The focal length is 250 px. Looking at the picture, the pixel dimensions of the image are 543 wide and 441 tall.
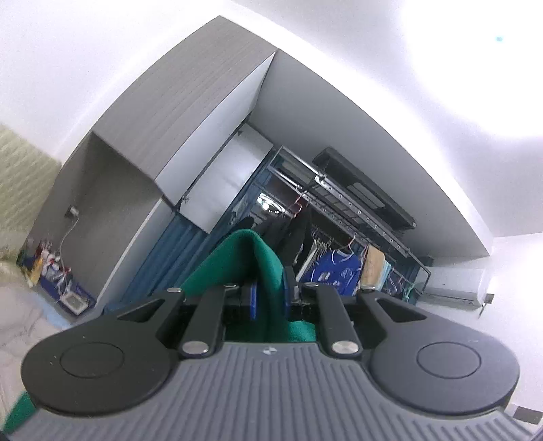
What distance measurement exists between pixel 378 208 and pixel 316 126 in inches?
39.54

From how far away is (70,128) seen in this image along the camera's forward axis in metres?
0.935

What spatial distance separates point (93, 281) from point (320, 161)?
2.065 meters

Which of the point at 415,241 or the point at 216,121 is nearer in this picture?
the point at 216,121

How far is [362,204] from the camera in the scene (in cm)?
229.4

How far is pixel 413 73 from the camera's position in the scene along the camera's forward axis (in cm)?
130.1

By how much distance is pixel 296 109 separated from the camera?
1959mm

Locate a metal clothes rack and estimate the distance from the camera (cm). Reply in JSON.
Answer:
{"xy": [339, 204], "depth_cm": 213.5}

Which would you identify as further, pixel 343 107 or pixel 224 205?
pixel 224 205

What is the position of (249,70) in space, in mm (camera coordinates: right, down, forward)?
(-132, -892, 1390)

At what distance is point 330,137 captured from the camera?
2.031m

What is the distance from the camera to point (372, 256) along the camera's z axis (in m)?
1.892

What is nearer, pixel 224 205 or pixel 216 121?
pixel 216 121

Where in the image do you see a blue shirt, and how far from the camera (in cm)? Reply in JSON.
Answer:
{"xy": [336, 271], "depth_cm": 176.5}

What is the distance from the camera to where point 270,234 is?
162.8 cm

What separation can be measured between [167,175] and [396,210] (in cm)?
199.2

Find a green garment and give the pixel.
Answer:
(238, 261)

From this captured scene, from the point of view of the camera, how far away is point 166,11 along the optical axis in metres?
0.958

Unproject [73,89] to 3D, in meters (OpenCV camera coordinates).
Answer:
(-0.914, -0.574, 0.791)

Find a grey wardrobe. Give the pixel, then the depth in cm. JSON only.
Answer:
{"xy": [190, 112], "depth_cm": 124.0}

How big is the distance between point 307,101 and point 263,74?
1.354 ft
